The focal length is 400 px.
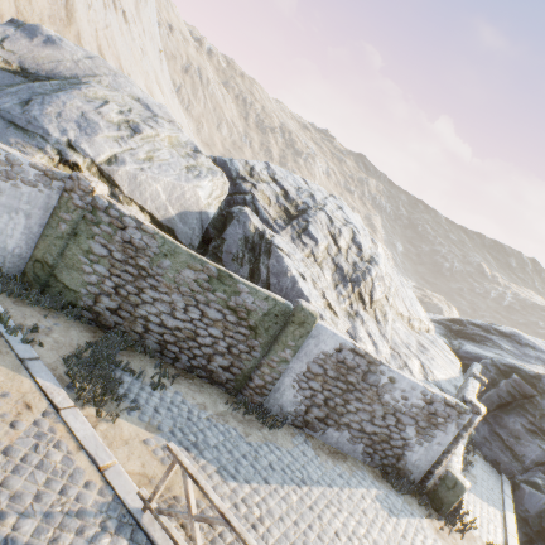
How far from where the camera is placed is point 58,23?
30521 mm

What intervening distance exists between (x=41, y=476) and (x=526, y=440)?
1952 centimetres

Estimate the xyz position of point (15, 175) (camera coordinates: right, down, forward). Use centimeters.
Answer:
(-587, -221, 966)

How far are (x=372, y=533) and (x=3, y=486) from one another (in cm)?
759

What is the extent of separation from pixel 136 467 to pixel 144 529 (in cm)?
123

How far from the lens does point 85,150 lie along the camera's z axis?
36.6ft

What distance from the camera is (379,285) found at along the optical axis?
19599mm

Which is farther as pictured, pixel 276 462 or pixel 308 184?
pixel 308 184

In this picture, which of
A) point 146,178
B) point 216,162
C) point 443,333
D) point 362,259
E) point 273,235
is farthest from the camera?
point 443,333

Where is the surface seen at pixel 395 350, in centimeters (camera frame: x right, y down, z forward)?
(532, 334, 1703)

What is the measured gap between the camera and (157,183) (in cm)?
1243

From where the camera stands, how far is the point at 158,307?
34.8 feet

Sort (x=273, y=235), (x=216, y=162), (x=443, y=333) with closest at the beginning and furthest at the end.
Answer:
(x=273, y=235), (x=216, y=162), (x=443, y=333)

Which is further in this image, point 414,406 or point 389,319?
point 389,319

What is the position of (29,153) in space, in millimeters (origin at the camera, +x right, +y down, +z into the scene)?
(-5900, -2904, 10250)

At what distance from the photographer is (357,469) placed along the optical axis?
11.2 meters

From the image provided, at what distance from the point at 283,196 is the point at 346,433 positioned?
12091mm

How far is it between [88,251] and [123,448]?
4949 millimetres

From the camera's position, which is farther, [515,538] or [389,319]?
[389,319]

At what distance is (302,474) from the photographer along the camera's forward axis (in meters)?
9.68

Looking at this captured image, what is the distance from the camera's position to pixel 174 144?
14778 mm

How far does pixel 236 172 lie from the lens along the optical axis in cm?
1837

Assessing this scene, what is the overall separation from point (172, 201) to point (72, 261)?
3.74 m
